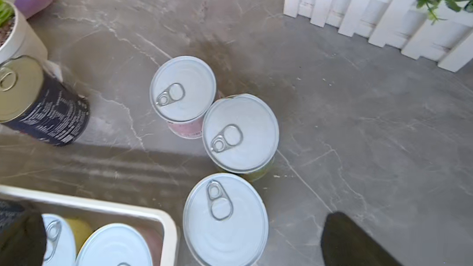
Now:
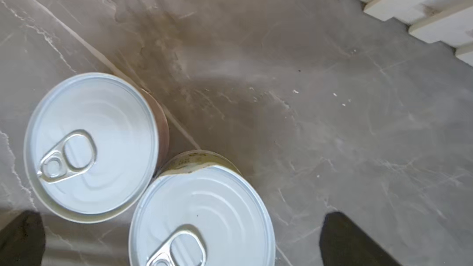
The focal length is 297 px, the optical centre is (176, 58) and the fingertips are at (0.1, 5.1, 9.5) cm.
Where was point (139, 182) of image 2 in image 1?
[206, 105]
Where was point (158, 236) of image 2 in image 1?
[217, 130]
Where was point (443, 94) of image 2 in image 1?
[396, 75]
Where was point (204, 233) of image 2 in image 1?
[241, 127]
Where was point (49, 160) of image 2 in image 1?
[161, 97]
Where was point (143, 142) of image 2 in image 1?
[208, 86]
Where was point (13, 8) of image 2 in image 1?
[134, 44]
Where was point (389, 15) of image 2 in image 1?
[352, 32]
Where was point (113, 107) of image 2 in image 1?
[193, 72]
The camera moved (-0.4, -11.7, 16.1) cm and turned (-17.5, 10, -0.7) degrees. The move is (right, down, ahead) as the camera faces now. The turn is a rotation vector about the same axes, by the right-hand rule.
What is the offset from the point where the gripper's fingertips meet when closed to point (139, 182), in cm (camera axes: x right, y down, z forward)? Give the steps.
Match in image 1: (206, 105)
Lens distortion: small
Corrected for the turn = (206, 105) rotated by (17.5, -10, 0.7) degrees = (154, 13)
Shift in y = 13 − 182 = -169 px
Pixels from centre = 13 − 58 = -45 px
Depth = (focal length × move down − pixels from centre × move ahead) / shift = (297 × (-11.7) − (-45) × 16.1) / (-169) = (-3474.9 − (-724.5)) / (-169) = -2750.4 / (-169) = 16.3 cm
Right of the camera ≈ -2.0 cm
Down from the camera ≈ 6.3 cm
Offset = (right, down, depth) − fingertips = (-2.0, 6.3, 16.3) − (0.1, 5.1, 9.5) = (-2.1, 1.2, 6.8) cm
Would the fingertips close on that exact spot? no
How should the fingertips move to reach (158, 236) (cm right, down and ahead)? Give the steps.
Match in image 1: (217, 130)
Lens distortion: small
Corrected for the turn = (217, 130) rotated by (17.5, -10, 0.7) degrees = (164, 38)
Shift in y = 38 − 236 = -198 px
Pixels from centre = 38 − 58 = -20 px
Depth = (focal length × move down − pixels from centre × move ahead) / shift = (297 × (-11.7) − (-20) × 16.1) / (-198) = (-3474.9 − (-322)) / (-198) = -3152.9 / (-198) = 15.9 cm
Right of the camera ≈ -1.0 cm
Down from the camera ≈ 8.9 cm
Offset = (right, down, depth) − fingertips = (-1.0, 8.9, 15.9) − (0.1, 5.1, 9.5) = (-1.1, 3.8, 6.4) cm
Would the fingertips close on that exact spot? no
